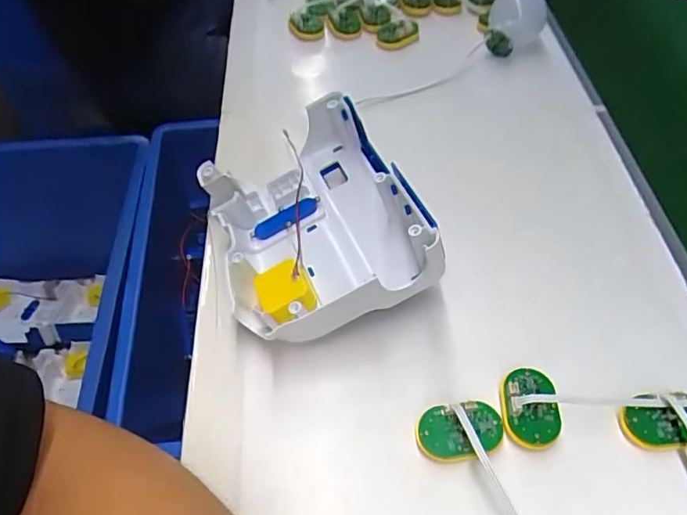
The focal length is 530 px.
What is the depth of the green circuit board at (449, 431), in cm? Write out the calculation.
Endpoints: (415, 438), (503, 426)
True span ≈ 5.5 cm
Apparent span = √((503 - 415)² + (438 - 426)²) = 89 px
Distance from the camera = focal length · true span / apparent span = 530 · 5.5 / 89 = 32.8 cm
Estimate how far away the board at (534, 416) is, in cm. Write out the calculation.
Endpoints: (529, 367), (529, 450)
True span ≈ 5.3 cm
Apparent span = 450 - 367 = 83 px
Distance from the camera = focal length · true span / apparent span = 530 · 5.3 / 83 = 33.8 cm
